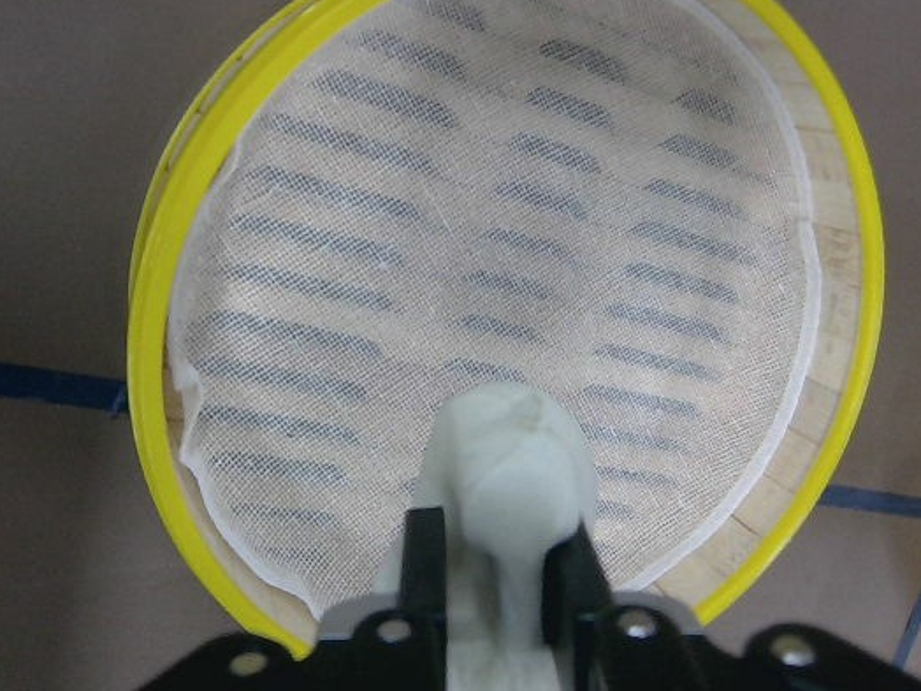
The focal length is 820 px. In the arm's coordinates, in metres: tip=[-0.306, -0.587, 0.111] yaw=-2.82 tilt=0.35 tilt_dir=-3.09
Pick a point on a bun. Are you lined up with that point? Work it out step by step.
Bun: at (505, 463)
Going straight down, the gripper lands at: (493, 564)
Error right in the image ≈ 0.004 m
Error up in the image ≈ 0.020 m
Image right, in the arm's axes = (cos(yaw), sin(yaw)) = (cos(-2.82), sin(-2.82)) = (-0.949, -0.316)
Image up, in the arm's axes = (-sin(yaw), cos(yaw)) = (0.316, -0.949)
Move = error right × image right + error up × image up = 0.004 × (-0.949, -0.316) + 0.020 × (0.316, -0.949) = (0.003, -0.020) m
Target = tip + move = (-0.306, -0.587) + (0.003, -0.020) = (-0.303, -0.607) m
Length of the move = √(0.003² + (-0.020)²) = 0.02022 m
Lined up (within 0.02 m)? 0.02022 ≥ 0.02, so no
